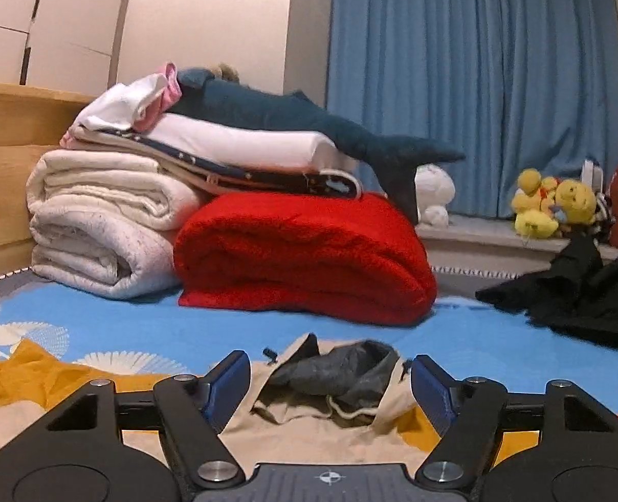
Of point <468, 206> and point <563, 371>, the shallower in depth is point <563, 371>.
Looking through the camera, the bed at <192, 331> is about 72.3 centimeters away.
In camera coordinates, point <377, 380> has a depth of 44.5 centimeters.
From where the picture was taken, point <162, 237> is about 90.0 centimeters away.
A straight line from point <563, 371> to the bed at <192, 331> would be 70.9 centimeters long.
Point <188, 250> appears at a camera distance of 83.1 centimeters.
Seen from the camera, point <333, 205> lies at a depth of 82.7 centimeters.
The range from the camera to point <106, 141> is 93.0 centimeters.
